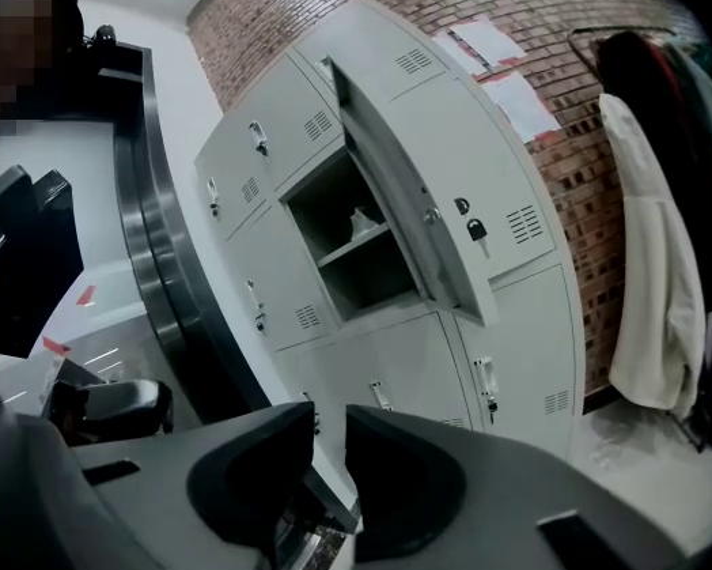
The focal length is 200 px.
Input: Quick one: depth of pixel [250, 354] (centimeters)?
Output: 66.5cm
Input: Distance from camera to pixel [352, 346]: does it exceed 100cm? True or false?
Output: false
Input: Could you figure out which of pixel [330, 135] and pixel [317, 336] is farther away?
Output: pixel [317, 336]
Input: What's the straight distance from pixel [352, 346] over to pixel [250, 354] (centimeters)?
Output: 39.7cm
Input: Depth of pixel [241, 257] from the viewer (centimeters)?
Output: 67.1cm
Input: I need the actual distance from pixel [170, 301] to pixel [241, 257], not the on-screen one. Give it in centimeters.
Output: 37.7cm
